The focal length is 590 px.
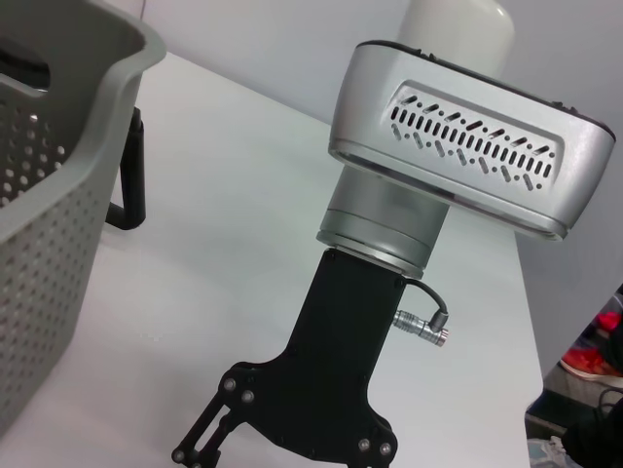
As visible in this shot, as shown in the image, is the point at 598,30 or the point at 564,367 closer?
the point at 598,30

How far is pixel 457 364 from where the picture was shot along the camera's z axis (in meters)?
0.483

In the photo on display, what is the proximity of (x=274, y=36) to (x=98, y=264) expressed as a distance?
48.9 cm

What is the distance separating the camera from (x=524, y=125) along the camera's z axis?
21.3cm

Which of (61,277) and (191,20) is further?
(191,20)

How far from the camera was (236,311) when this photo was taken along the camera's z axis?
0.438 meters

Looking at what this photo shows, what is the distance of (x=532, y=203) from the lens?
0.214 m

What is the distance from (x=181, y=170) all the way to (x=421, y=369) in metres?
0.291

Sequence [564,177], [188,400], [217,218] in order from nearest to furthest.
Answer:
[564,177] < [188,400] < [217,218]

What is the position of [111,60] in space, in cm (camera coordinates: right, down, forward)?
(-9.7, -8.9, 30.1)

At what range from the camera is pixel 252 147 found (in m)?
0.673

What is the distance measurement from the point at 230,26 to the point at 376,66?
2.120ft

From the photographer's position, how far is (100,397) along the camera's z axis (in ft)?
1.111

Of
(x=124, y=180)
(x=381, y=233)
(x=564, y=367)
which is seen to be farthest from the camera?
(x=564, y=367)

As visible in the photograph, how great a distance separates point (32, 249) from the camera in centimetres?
23.4

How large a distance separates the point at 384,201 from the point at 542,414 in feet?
4.656

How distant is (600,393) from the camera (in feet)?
5.487

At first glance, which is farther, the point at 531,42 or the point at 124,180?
the point at 531,42

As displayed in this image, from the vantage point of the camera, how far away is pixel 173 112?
0.673m

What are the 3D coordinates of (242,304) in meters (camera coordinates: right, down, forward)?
(-0.047, 0.050, 0.446)

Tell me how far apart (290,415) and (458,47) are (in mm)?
173

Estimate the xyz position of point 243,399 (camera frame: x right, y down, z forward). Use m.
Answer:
(-0.027, 0.071, 0.262)

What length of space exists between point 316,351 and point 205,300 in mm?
191
